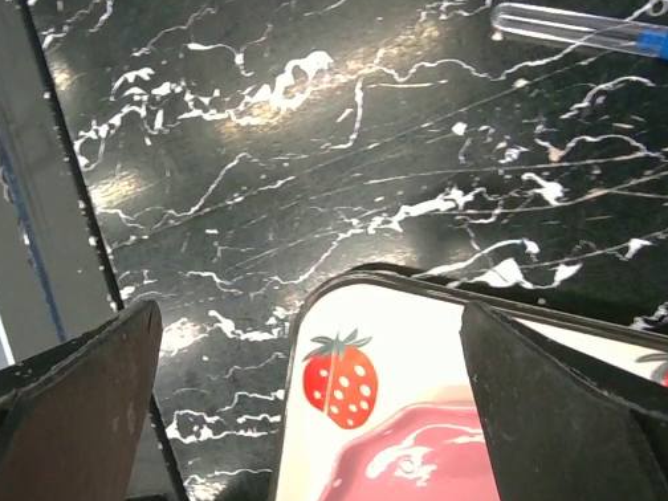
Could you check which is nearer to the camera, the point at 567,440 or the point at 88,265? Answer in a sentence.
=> That would be the point at 567,440.
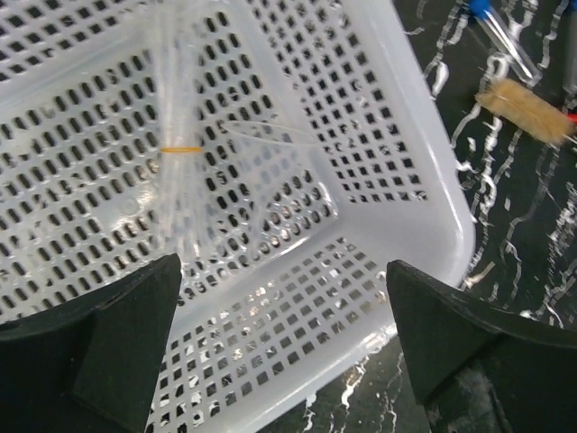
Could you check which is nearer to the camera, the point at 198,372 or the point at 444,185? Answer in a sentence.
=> That would be the point at 444,185.
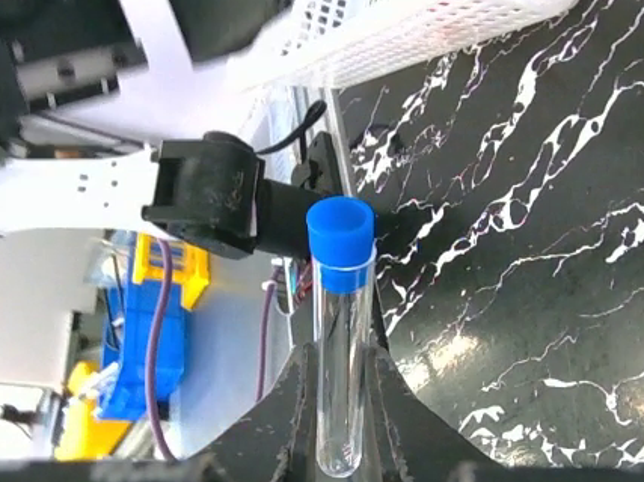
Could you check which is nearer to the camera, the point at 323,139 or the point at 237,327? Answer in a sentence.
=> That would be the point at 323,139.
